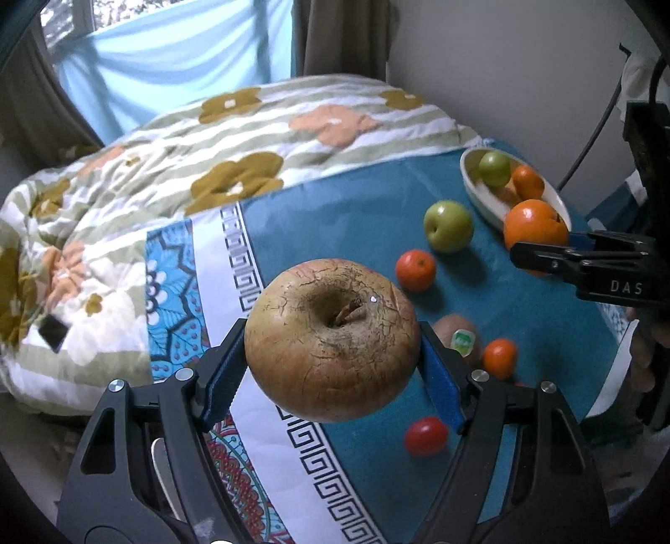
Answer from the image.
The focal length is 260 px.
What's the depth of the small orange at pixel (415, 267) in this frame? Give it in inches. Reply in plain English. Relative to the camera, the small orange at pixel (415, 267) sits at a depth of 8.4in.
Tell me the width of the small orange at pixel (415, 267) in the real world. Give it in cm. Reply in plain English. A gripper closing on the small orange at pixel (415, 267) needs an opening of about 3.7cm.
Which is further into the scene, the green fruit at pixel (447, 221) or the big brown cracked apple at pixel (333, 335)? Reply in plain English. Ranking the green fruit at pixel (447, 221) and the big brown cracked apple at pixel (333, 335) by depth, the farther comes out as the green fruit.
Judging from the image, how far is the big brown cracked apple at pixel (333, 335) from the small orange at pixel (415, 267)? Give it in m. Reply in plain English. The direct distance between the big brown cracked apple at pixel (333, 335) and the small orange at pixel (415, 267) works out to 0.150m.
